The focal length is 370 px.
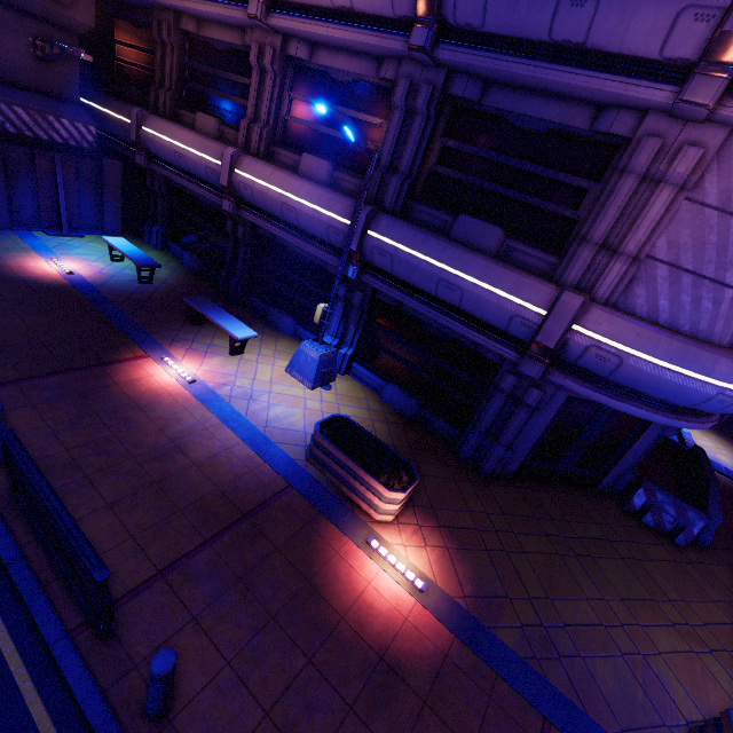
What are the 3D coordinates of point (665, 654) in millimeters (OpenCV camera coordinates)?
(5216, 5016, 6383)

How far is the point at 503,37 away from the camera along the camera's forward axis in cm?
657

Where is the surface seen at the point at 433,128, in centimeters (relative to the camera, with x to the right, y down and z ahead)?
(150, -532, 820)

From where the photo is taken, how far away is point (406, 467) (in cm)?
729

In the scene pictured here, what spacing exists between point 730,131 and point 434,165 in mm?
5046

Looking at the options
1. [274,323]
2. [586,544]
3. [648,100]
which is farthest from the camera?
[274,323]

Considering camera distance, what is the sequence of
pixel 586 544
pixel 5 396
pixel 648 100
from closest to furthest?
1. pixel 648 100
2. pixel 5 396
3. pixel 586 544

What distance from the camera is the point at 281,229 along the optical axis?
10445 millimetres

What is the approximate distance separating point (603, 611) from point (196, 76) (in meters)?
18.2

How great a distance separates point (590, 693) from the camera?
5.41 metres

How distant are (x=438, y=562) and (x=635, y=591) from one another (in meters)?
4.38

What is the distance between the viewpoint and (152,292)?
11.7 m

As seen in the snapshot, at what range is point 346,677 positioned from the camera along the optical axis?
463 centimetres

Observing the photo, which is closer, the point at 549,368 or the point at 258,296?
the point at 549,368

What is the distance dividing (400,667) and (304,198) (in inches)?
379

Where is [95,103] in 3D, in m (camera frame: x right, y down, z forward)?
(-10.14, -9.84, 13.72)

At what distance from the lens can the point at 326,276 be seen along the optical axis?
11.1 metres

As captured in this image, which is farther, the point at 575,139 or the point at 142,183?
the point at 142,183

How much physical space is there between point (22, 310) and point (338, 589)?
31.9ft

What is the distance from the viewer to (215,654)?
4414mm

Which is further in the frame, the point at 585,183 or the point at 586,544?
the point at 586,544

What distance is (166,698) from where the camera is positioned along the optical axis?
11.8 ft

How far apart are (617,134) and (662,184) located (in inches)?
47.0
